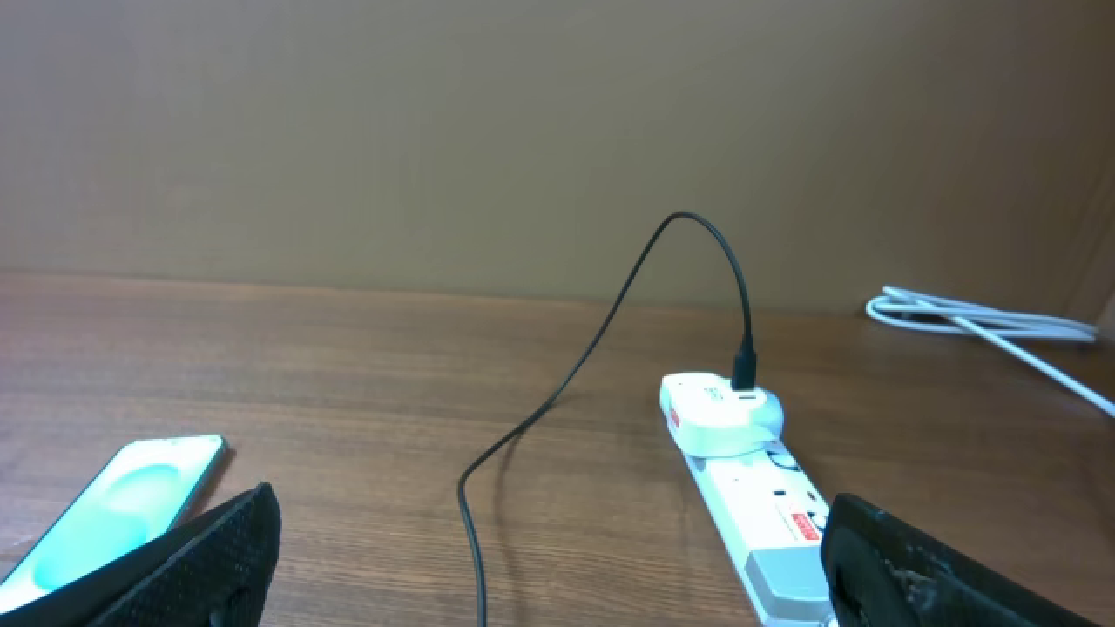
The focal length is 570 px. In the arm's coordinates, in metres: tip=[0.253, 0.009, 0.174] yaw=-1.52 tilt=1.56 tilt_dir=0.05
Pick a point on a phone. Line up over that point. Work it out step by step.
Phone: at (129, 505)
Spot straight below the gripper: below the picture
Offset right in the picture ≈ -0.248 m
Offset up in the picture ≈ 0.180 m
Picture right, in the arm's axes = (cos(yaw), sin(yaw)) = (cos(-1.52), sin(-1.52)) = (0.051, -0.999)
Picture up, in the arm's axes = (-sin(yaw), cos(yaw)) = (0.999, 0.051)
Move = offset right * picture right + offset up * picture up = -0.248 * (0.051, -0.999) + 0.180 * (0.999, 0.051) = (0.167, 0.257) m
New position = tip + move = (0.253, 0.009) + (0.167, 0.257) = (0.420, 0.266) m
Distance to move = sqrt(0.167^2 + 0.257^2) = 0.306 m
Already lined up (within 0.02 m)? 0.306 >= 0.02, so no
